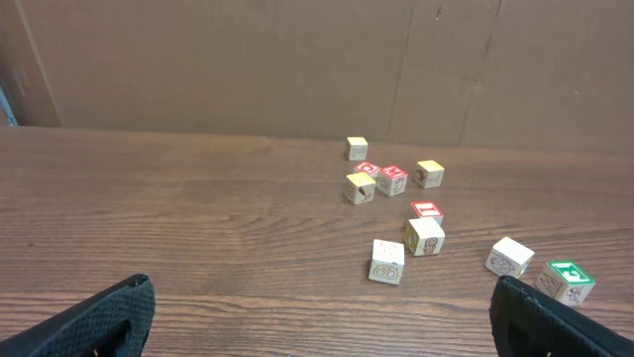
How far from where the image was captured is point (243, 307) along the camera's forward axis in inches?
11.13

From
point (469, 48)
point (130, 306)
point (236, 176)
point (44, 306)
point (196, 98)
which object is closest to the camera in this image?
point (130, 306)

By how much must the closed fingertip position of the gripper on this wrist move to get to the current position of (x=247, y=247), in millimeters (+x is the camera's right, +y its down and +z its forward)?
(-76, 40, 253)

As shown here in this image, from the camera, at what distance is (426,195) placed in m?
0.46

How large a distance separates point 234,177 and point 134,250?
0.580 ft

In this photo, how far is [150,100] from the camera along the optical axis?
60.1cm

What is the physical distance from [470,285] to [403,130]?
1.184 feet

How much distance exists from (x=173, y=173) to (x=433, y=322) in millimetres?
394

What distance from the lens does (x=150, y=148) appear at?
54.2 centimetres

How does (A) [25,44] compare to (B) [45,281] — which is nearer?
(B) [45,281]

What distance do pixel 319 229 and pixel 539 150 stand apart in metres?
0.52

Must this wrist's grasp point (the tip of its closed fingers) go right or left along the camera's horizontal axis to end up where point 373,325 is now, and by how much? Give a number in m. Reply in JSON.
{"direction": "right", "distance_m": 0.049}

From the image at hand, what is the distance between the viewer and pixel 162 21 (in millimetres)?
533

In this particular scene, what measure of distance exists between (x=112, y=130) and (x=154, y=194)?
1.018 feet

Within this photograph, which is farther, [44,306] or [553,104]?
[553,104]

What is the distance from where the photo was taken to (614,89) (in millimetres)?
592

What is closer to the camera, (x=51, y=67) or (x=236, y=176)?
(x=236, y=176)

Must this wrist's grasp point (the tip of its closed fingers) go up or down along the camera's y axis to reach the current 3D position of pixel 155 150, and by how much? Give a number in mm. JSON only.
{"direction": "up", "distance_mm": 83}

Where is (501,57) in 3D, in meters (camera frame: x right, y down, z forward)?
(0.321, -0.214, 0.558)

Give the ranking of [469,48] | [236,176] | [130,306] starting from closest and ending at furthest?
[130,306] < [236,176] < [469,48]

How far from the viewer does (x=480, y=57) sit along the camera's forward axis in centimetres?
55.7

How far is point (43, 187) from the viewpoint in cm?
42.1

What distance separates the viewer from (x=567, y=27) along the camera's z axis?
0.54 meters

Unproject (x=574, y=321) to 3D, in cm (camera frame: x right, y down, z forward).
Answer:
(5.3, 2.9, 6.6)

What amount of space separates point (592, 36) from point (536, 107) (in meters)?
0.14

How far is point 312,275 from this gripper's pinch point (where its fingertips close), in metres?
0.23

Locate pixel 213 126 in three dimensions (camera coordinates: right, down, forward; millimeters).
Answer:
(-203, -103, 623)
